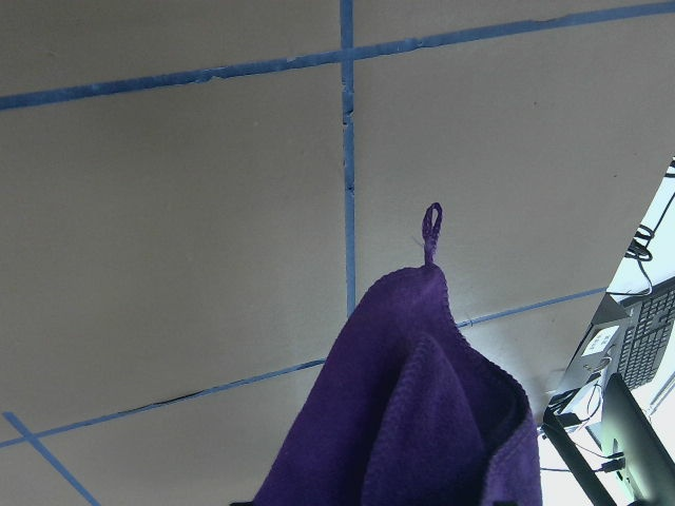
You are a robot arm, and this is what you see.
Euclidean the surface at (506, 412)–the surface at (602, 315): 81.7 centimetres.
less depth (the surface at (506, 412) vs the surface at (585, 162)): The surface at (506, 412).
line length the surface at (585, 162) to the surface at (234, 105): 38.9 centimetres.
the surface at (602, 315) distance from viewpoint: 89.2 centimetres.
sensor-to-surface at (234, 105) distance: 38.5 centimetres.
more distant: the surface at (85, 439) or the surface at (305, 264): The surface at (85, 439).
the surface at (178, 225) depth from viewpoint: 44.3 centimetres.
